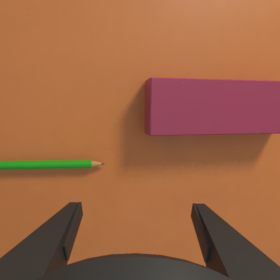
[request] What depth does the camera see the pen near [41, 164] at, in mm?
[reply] 215 mm
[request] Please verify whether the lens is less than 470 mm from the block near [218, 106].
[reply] yes
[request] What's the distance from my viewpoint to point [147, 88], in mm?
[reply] 219 mm
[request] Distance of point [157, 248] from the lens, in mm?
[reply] 264 mm
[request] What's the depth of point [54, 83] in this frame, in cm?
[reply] 21.5 cm
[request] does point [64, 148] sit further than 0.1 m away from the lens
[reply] yes
